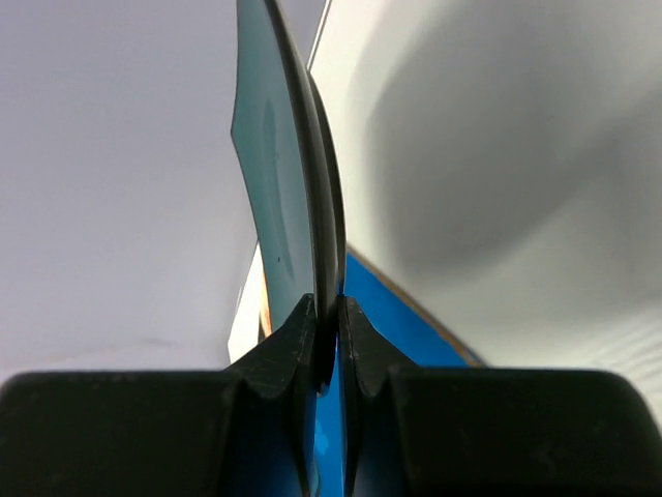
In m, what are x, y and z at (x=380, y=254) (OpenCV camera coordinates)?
(0.042, 0.006, 0.323)

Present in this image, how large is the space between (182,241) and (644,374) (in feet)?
2.001

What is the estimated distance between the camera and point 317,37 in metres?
0.430

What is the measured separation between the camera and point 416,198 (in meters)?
0.278

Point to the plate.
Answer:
(284, 176)

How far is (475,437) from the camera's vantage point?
3.0 centimetres

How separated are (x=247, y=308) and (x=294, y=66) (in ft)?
2.195

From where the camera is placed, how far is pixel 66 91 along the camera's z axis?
40.6cm

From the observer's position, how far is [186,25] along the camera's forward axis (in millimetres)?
389

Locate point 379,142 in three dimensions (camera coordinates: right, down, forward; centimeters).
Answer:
(4.1, -8.2, 32.1)

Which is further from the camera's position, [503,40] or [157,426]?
[503,40]

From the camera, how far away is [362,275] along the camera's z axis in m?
0.347

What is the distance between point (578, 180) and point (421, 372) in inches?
6.89

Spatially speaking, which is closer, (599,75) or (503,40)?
(599,75)

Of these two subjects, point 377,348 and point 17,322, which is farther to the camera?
point 17,322

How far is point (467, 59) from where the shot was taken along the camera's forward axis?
0.231 meters

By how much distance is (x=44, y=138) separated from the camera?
438mm

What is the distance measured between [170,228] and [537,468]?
0.639 meters
